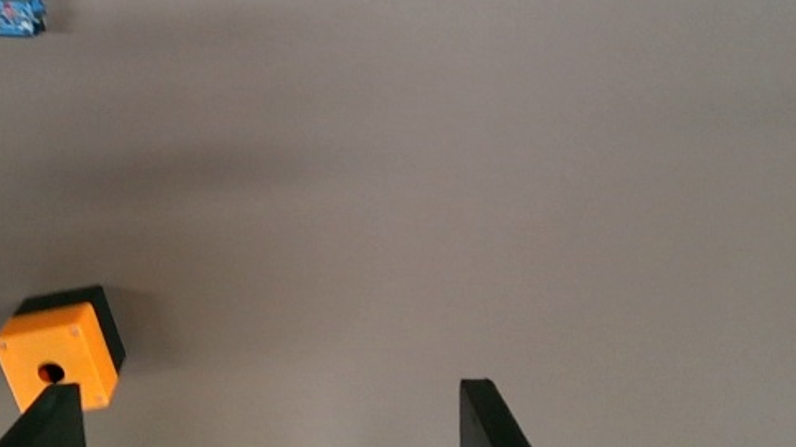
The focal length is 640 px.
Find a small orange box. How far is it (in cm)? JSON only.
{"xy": [43, 347], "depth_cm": 49.7}
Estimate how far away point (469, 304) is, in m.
0.570
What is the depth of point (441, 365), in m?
0.591
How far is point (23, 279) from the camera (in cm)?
54.9
